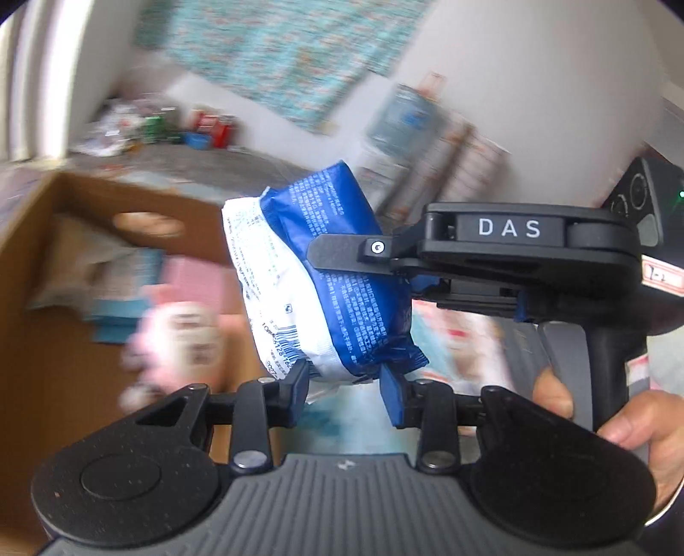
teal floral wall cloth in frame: True.
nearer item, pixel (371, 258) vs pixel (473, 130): Pixel (371, 258).
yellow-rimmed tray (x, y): Not found.
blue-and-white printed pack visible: True.
